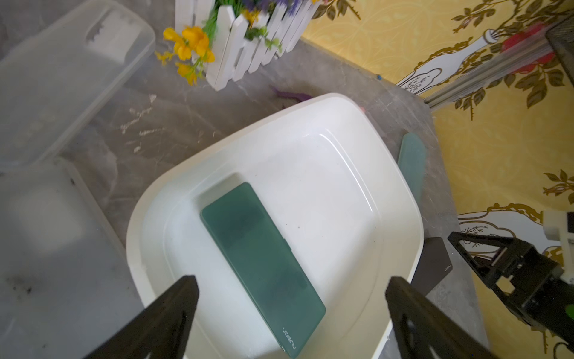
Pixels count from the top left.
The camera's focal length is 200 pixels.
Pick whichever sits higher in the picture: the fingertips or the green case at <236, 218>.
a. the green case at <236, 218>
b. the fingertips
a
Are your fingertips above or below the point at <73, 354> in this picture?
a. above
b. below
a
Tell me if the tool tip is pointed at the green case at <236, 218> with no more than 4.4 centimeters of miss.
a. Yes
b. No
b
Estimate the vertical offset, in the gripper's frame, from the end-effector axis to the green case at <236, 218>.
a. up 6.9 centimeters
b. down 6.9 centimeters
b
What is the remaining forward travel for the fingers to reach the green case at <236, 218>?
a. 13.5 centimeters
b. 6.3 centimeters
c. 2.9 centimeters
a
